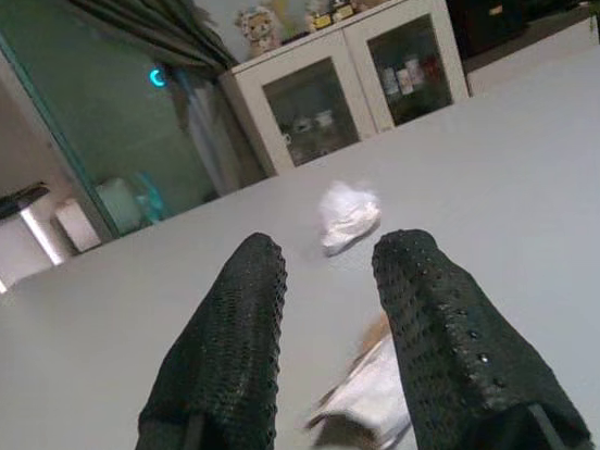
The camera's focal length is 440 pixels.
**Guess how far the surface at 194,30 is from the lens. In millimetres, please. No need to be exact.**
approximately 1193 millimeters

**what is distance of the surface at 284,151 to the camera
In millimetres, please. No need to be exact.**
approximately 1148 millimeters

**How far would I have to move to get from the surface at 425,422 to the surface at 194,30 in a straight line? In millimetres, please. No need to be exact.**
approximately 1293 millimeters

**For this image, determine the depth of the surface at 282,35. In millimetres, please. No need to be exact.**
approximately 1250 millimeters

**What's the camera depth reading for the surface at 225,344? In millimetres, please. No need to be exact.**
approximately 65 millimeters

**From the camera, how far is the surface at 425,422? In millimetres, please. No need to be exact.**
approximately 71 millimeters

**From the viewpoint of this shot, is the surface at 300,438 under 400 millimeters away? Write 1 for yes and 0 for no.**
1

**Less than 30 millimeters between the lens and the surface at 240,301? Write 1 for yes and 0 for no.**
0

